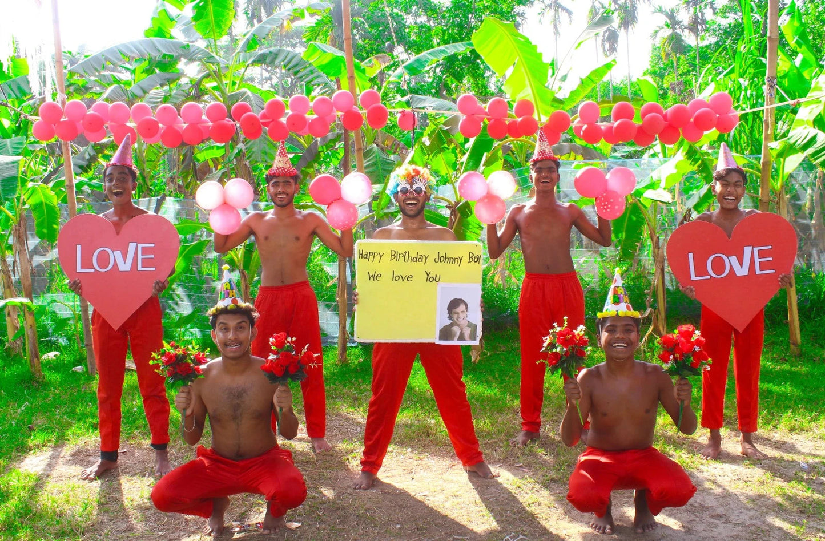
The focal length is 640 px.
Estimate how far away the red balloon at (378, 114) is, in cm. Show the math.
Opposite edges: (378, 103), (378, 129)
True span: about 18.6 cm
Span in the image = 129 - 103 = 26 px
Distance from the camera = focal length * true span / span in the image = 640 * 18.6 / 26 = 457.8 cm
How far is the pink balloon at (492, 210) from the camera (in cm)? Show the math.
Opposite edges: (474, 208), (506, 208)
True span: about 21.3 cm
Span in the image = 506 - 474 = 32 px
Distance from the camera = focal length * true span / span in the image = 640 * 21.3 / 32 = 426.0 cm
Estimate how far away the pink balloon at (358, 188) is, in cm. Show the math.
Opposite edges: (356, 171), (356, 205)
True span: about 22.8 cm
Span in the image = 205 - 171 = 34 px
Distance from the camera = focal length * true span / span in the image = 640 * 22.8 / 34 = 429.2 cm
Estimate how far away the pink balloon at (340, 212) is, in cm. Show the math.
Opposite edges: (326, 214), (358, 214)
True span: about 21.6 cm
Span in the image = 358 - 326 = 32 px
Distance from the camera = focal length * true span / span in the image = 640 * 21.6 / 32 = 432.0 cm
